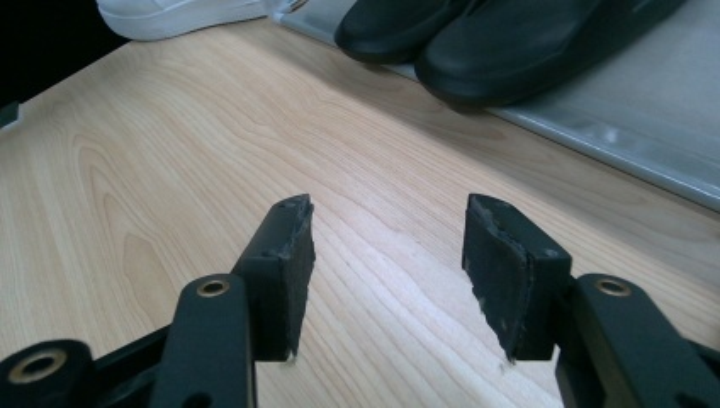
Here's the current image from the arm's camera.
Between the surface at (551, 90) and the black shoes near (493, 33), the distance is 0.055m.
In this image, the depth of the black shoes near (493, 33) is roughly 0.248m.
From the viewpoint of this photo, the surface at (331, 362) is 0.179m away.
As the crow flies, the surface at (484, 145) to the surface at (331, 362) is 0.160m.
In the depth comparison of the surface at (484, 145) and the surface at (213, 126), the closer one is the surface at (484, 145).
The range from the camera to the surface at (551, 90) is 0.246m.
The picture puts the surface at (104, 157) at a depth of 0.329m.
